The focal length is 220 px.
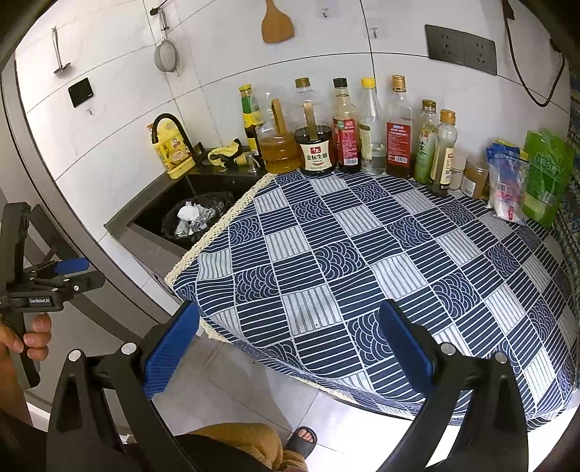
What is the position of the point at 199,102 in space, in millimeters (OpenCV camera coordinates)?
(-333, -530, 687)

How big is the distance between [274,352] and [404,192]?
42.4cm

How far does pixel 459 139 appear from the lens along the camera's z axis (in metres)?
0.367

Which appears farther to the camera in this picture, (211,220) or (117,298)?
(117,298)

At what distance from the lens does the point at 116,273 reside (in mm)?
711

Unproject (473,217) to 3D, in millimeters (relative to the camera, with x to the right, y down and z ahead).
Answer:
(399, -50, 351)

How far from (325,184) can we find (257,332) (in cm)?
37.4

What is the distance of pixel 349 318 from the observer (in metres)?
0.289

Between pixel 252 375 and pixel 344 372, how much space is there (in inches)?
38.91

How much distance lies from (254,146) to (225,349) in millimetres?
1083

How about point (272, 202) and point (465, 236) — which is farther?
point (272, 202)

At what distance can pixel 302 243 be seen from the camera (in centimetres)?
41.0

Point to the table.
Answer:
(363, 254)

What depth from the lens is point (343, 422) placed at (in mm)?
767

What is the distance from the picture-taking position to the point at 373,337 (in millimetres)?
260

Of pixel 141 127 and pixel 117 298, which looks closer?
pixel 141 127

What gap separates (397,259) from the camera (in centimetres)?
33.7

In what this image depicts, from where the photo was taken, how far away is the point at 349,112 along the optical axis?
0.436 metres
